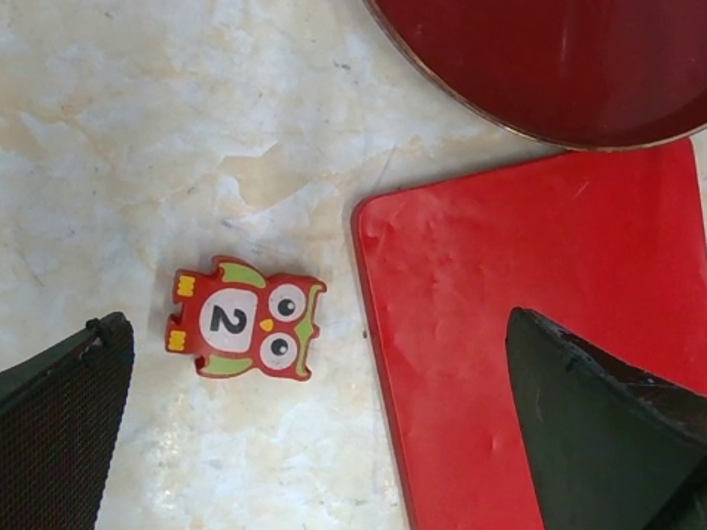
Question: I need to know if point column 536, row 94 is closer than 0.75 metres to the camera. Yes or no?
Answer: yes

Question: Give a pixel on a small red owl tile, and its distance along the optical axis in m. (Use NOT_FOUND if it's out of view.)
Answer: column 245, row 319, 0.294 metres

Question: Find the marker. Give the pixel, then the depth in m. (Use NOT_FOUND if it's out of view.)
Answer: NOT_FOUND

